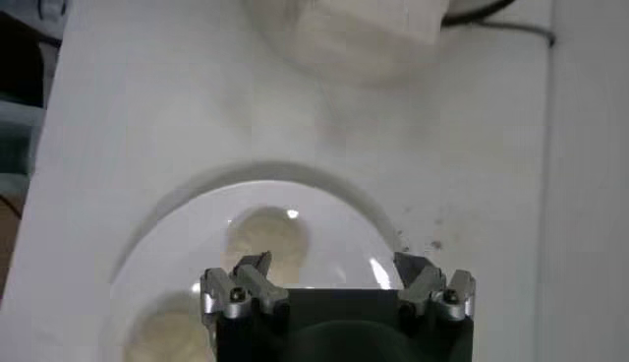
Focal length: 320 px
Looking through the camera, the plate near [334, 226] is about 13.8 inches away.
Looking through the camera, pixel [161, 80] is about 13.4 inches away.
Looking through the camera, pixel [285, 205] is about 13.4 inches away.
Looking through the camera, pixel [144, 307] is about 12.2 inches away.
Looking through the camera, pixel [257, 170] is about 13.8 inches away.
